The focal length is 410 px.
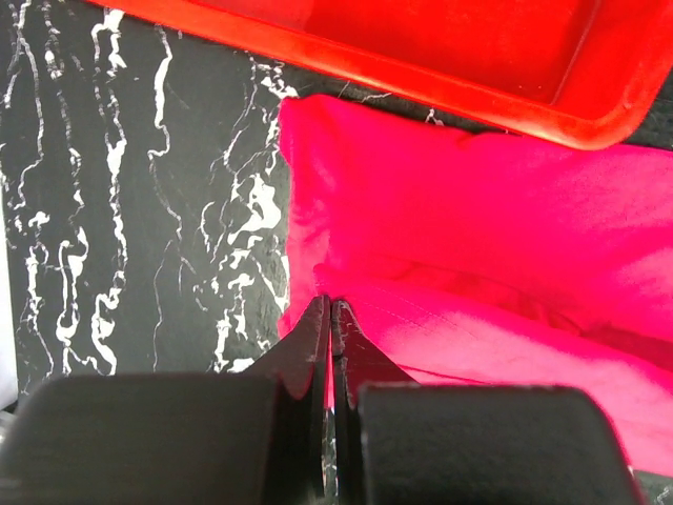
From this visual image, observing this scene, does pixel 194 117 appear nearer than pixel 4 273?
Yes

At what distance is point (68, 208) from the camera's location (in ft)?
1.114

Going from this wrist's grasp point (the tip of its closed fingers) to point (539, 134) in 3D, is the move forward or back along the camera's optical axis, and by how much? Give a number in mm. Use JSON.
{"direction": "forward", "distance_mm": 27}

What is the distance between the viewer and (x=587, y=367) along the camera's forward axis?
0.283m

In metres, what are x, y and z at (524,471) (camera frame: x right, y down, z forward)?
(0.014, 0.016, 0.029)

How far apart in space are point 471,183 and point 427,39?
0.298ft

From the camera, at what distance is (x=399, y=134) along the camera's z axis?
253 mm

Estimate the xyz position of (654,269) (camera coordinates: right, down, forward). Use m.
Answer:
(0.190, 0.008, 0.243)

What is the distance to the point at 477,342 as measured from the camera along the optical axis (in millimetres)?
297

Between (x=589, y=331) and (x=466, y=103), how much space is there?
19.3 centimetres

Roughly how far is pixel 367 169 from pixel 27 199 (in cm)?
29.6

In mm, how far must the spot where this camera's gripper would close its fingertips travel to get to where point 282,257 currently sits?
166

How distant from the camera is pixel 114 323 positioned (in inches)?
14.40

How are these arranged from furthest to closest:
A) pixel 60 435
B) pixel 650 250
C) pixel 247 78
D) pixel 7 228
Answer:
pixel 7 228 → pixel 247 78 → pixel 650 250 → pixel 60 435

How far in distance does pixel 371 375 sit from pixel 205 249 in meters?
0.263

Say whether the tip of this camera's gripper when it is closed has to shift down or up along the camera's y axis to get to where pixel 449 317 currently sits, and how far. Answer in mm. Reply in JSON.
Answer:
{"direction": "down", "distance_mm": 25}

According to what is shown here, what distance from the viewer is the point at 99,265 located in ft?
1.149

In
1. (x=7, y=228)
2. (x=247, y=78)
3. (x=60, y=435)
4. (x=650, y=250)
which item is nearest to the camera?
(x=60, y=435)

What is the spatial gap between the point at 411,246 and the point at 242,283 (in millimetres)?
137

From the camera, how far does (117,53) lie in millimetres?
291

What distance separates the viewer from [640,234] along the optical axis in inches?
9.47

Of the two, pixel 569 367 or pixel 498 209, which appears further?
pixel 569 367

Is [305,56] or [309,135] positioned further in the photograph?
[309,135]

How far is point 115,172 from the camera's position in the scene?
32.0cm

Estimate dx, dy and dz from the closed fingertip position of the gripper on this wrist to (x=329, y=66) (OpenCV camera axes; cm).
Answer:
(-0.2, -10.6, 3.8)

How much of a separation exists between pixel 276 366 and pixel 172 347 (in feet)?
1.013

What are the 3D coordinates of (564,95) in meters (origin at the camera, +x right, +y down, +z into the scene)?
(0.128, -0.091, 0.229)
